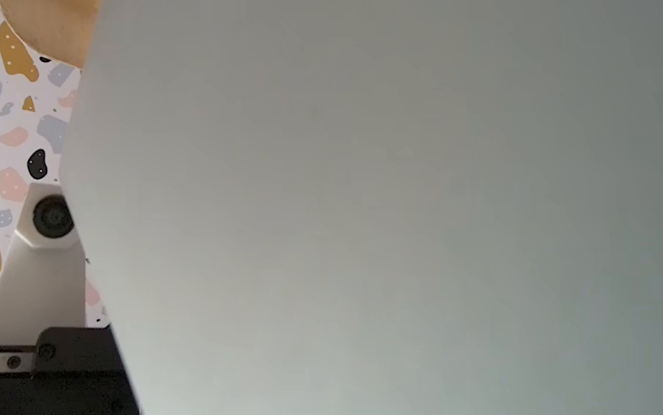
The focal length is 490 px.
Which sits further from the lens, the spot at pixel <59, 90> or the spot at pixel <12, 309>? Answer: That's the spot at pixel <59, 90>.
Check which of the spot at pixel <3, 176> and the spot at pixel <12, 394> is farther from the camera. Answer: The spot at pixel <3, 176> is further away.
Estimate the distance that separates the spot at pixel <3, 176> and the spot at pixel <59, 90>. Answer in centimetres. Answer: Close to 13.1 cm.
